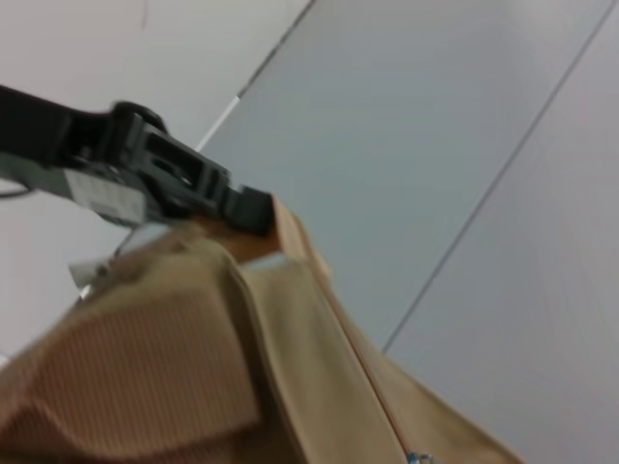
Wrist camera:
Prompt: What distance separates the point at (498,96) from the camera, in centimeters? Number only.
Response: 56.9

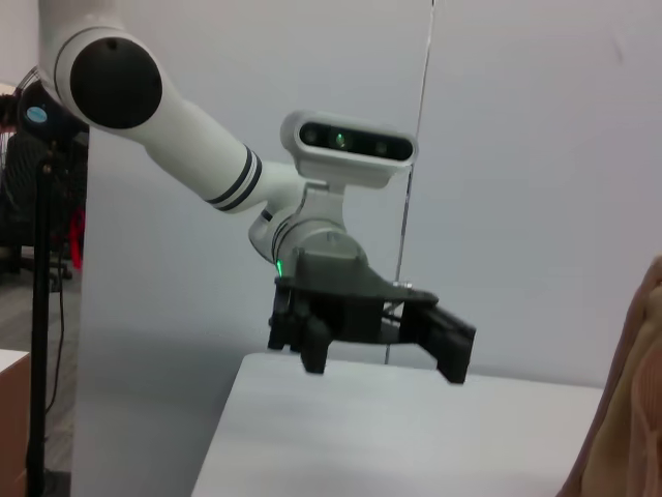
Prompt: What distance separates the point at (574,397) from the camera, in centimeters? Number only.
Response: 71.5

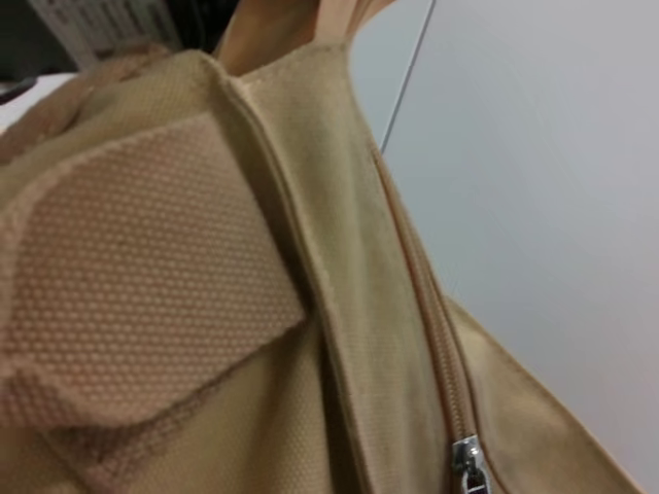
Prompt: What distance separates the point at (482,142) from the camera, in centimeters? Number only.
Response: 44.1

